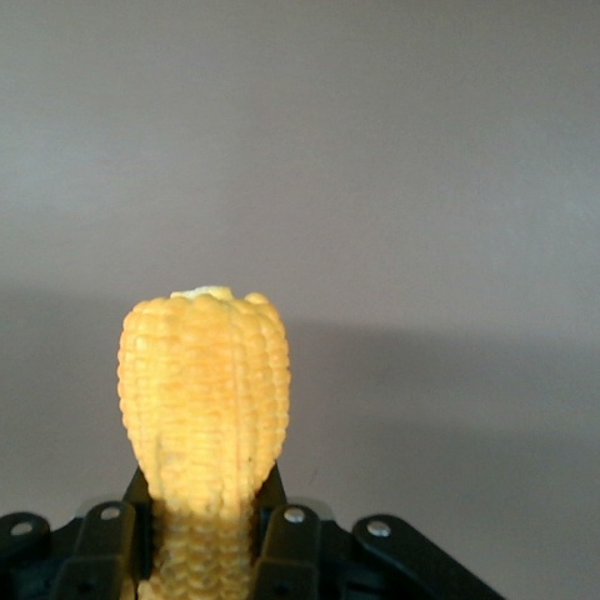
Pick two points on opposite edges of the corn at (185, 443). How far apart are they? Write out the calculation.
True size: about 4.2 cm
Endpoints: (131, 443), (281, 443)
Size in the image = 281 - 131 = 150 px
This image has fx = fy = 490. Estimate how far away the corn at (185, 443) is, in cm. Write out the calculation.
Distance from the camera = focal length * true size / size in the image = 490 * 4.2 / 150 = 13.7 cm
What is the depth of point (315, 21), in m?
0.27
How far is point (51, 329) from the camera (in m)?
0.30
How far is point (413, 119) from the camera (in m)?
0.28
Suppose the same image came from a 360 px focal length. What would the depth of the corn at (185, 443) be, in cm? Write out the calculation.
Distance from the camera = focal length * true size / size in the image = 360 * 4.2 / 150 = 10.1 cm
